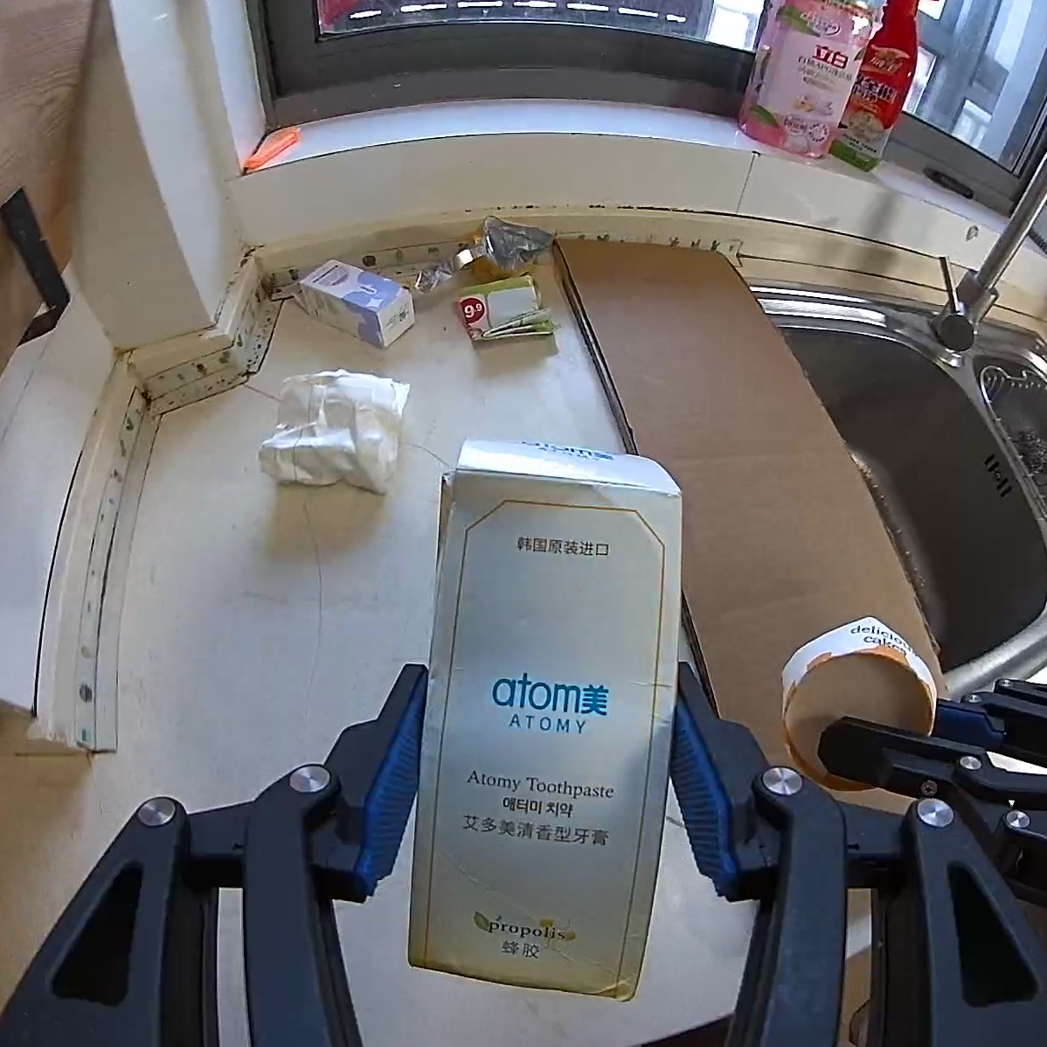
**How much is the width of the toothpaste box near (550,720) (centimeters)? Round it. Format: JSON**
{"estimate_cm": 5}

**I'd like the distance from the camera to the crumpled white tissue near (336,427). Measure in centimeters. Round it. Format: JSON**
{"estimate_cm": 27}

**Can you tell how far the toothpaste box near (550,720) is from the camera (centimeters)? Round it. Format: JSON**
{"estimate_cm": 10}

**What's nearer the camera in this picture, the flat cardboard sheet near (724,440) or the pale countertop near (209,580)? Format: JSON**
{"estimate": "pale countertop"}

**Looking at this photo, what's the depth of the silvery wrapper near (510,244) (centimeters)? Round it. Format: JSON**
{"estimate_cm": 35}

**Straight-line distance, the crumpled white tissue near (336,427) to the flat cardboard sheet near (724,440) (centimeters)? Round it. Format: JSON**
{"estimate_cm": 23}

